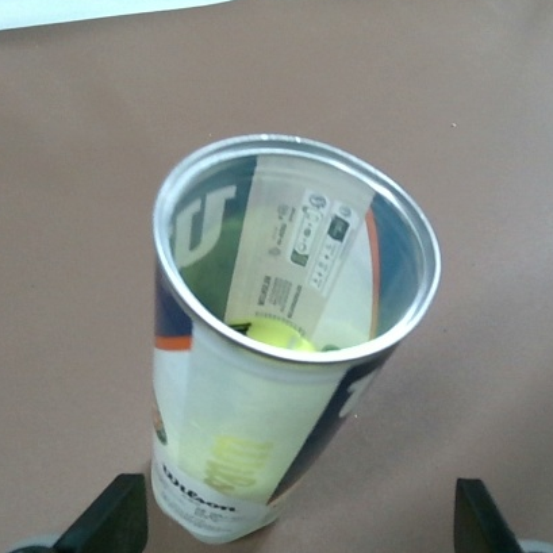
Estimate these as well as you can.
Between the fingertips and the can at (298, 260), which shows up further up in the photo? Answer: the can at (298, 260)
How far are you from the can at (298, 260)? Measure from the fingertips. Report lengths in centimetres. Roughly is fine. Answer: approximately 8 cm
